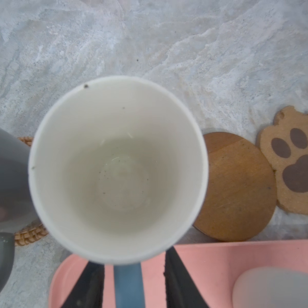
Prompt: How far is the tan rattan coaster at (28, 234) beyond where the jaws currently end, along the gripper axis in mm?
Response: 64 millimeters

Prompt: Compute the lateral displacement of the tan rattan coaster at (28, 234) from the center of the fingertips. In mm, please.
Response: 103 millimeters to the left

